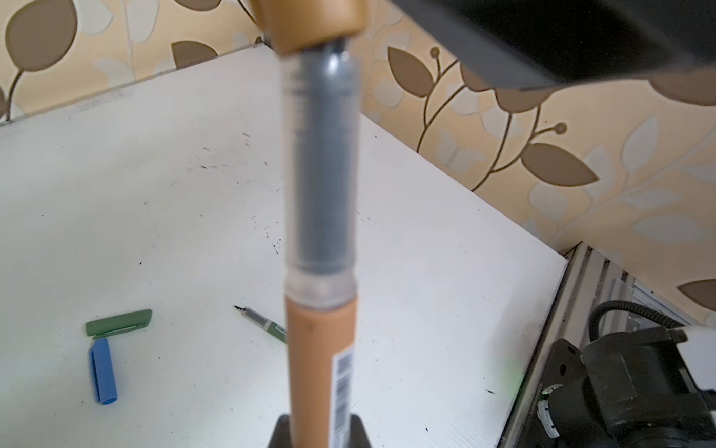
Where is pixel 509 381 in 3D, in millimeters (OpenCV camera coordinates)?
(176, 174, 420)

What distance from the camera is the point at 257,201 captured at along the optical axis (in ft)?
1.543

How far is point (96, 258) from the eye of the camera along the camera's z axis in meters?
0.354

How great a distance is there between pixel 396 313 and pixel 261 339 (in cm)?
16.8

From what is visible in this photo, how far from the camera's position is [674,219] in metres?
0.543

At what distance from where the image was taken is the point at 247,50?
2.340 feet

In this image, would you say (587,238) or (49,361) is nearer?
(49,361)

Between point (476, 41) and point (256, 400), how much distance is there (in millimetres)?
341

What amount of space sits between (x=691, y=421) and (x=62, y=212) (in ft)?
2.063

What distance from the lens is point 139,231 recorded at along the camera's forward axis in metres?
0.389

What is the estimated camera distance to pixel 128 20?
0.521 meters

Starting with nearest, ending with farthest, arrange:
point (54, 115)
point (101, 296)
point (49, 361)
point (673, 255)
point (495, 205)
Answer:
point (49, 361) < point (101, 296) < point (54, 115) < point (673, 255) < point (495, 205)

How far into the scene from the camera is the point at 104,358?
29.2cm

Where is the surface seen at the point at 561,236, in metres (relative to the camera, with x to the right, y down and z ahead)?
(0.350, 0.022, 0.643)

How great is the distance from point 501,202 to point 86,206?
2.177 feet

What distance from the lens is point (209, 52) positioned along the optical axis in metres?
0.676

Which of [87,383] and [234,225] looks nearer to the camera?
[87,383]

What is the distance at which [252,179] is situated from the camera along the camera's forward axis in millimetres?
494

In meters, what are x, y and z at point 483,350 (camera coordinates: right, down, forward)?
(0.151, 0.146, 0.435)

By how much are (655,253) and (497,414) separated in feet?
1.252

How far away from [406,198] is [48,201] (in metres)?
0.488

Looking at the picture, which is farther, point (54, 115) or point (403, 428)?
point (54, 115)

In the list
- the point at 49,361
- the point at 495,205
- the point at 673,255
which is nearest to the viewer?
the point at 49,361
